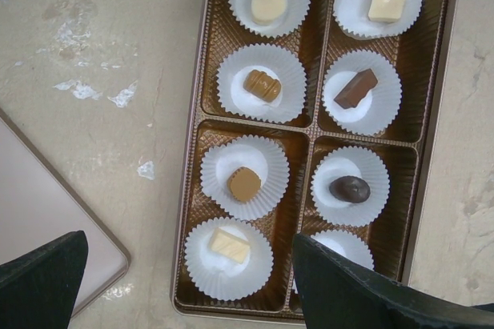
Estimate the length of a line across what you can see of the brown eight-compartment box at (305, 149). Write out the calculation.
Actual size ≈ 20.2 cm
Edges: (188, 137), (426, 163)
Size in the image = √((426 - 188)² + (163 - 137)²) = 239 px
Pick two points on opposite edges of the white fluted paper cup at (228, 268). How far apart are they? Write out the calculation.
Actual size ≈ 7.1 cm
Edges: (228, 218), (228, 299)
Size in the image = 299 - 218 = 81 px
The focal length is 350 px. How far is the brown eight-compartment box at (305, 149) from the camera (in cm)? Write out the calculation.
Depth = focal length × actual size / size in the image = 350 × 20.2 / 239 = 29.6 cm
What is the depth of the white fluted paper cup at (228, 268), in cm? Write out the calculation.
Depth = focal length × actual size / size in the image = 350 × 7.1 / 81 = 30.7 cm
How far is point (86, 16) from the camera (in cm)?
30.7
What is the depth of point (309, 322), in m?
0.12
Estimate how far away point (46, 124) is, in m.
0.31
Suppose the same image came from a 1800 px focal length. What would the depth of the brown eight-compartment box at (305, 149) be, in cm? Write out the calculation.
Depth = focal length × actual size / size in the image = 1800 × 20.2 / 239 = 152.1 cm
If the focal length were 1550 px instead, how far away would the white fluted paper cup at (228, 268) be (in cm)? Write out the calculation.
Depth = focal length × actual size / size in the image = 1550 × 7.1 / 81 = 135.9 cm
